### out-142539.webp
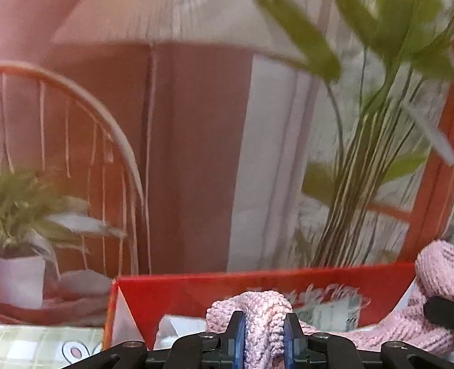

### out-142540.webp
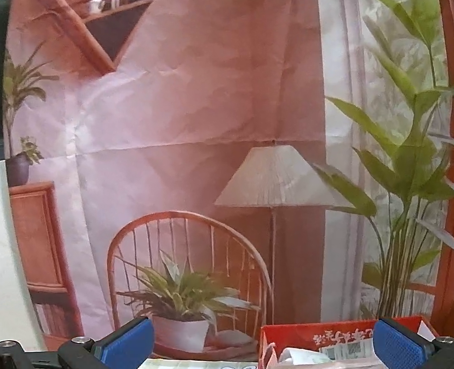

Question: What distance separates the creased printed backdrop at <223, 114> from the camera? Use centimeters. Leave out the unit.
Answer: 70.4

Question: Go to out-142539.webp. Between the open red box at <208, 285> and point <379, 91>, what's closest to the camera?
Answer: open red box at <208, 285>

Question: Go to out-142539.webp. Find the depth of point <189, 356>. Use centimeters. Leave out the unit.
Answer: 8.3

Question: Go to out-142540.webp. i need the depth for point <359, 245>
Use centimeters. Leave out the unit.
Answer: 68.3

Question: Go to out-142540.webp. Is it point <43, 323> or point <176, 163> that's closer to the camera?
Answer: point <176, 163>

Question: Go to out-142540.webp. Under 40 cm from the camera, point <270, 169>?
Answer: no

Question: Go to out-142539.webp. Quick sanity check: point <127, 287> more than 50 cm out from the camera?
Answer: no

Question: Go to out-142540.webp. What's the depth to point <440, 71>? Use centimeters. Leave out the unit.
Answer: 59.0

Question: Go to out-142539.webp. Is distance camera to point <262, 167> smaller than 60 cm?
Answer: yes

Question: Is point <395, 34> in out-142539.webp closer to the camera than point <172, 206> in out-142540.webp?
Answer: yes

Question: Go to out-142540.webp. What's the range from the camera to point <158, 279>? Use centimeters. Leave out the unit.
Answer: 76.3

